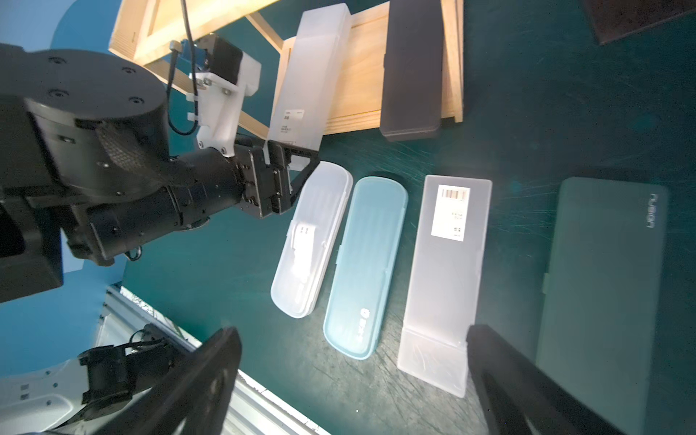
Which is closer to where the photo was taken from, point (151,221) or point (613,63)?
Point (151,221)

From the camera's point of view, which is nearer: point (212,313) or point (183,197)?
Point (183,197)

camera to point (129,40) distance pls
27.7cm

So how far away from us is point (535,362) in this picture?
23.1cm

